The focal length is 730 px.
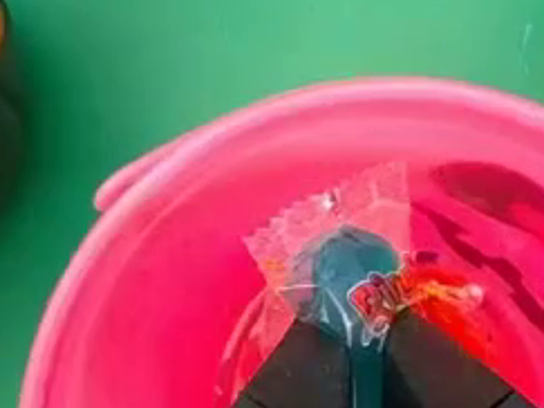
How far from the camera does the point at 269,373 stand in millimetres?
79

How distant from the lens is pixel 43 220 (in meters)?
0.269

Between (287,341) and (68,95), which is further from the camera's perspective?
(68,95)

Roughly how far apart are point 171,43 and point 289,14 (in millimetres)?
47

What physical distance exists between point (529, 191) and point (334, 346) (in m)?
0.093

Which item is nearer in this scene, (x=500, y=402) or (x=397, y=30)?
(x=500, y=402)

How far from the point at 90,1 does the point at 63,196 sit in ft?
0.258

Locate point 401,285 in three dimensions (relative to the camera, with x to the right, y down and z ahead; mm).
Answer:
(17, 11, 98)

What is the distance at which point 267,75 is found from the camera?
0.892ft

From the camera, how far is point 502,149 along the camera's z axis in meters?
0.153

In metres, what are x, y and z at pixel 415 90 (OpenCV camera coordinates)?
(0.028, -0.022, 0.145)

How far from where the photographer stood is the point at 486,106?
145mm

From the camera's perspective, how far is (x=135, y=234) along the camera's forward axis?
14.9 centimetres

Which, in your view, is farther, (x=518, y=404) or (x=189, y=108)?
(x=189, y=108)

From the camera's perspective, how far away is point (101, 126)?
27.4 cm

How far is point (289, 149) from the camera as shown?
15.3cm

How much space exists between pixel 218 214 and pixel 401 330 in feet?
0.255

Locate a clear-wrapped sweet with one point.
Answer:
(343,252)
